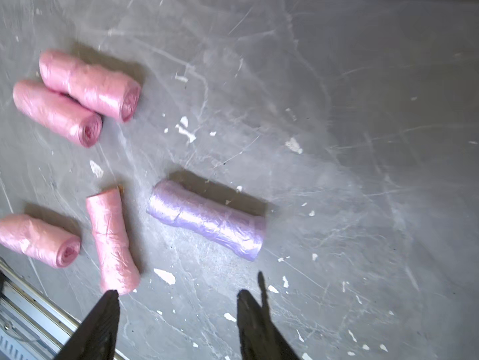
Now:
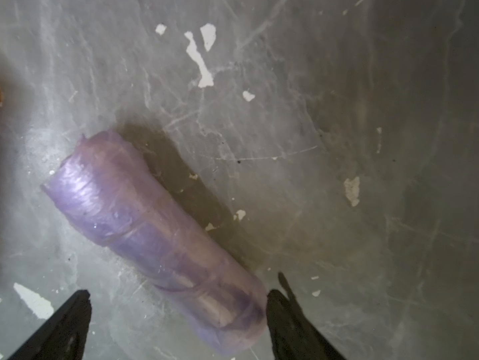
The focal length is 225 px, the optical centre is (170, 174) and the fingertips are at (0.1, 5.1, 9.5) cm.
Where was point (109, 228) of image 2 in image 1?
[172, 216]
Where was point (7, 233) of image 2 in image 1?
[143, 245]
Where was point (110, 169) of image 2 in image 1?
[164, 193]
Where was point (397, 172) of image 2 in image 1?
[314, 123]
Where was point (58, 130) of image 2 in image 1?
[146, 190]
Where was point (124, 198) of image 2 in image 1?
[173, 201]
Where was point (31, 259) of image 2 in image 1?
[156, 253]
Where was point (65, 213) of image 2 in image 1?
[156, 217]
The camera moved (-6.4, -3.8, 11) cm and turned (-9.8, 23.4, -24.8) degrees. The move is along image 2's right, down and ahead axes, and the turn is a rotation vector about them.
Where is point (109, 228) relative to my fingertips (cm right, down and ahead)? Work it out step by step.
Match in image 1: (172, 216)
Lens distortion: small
With the camera's turn undone = (172, 216) rotated by (9.8, -23.4, 24.8) degrees = (67, 156)
Parallax in y = 156 - 228 = -72 px
Pixels from centre = 156 - 174 = -18 px
Depth = (focal length * move down - pixels from centre * move ahead) / parallax = (225 * (-3.8) - (-18) * 11) / (-72) = (-855 - (-198)) / (-72) = -657 / (-72) = 9.1 cm
Right of the camera = (x - centre x) * depth / focal length = (109 - 170) * 9.1 / 225 = -2.5 cm
Down from the camera = (y - centre y) * depth / focal length = (228 - 174) * 9.1 / 225 = 2.2 cm
From the fingertips = (right, down, depth) - fingertips = (-2.5, 2.2, 9.1) - (0.1, 5.1, 9.5) = (-2.6, -2.9, -0.4) cm
Is that point where the fingertips would close? no
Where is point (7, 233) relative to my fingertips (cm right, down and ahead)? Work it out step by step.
Match in image 1: (143, 245)
Lens distortion: small, but non-square pixels can throw off triangulation
Estimated depth ≈ 12.3 cm
Right of the camera ≈ -9.0 cm
Down from the camera ≈ 3.1 cm
From the fingertips = (right, down, depth) - fingertips = (-9.0, 3.1, 12.3) - (0.1, 5.1, 9.5) = (-9.1, -2.0, 2.8) cm
Is that point where the fingertips would close? no
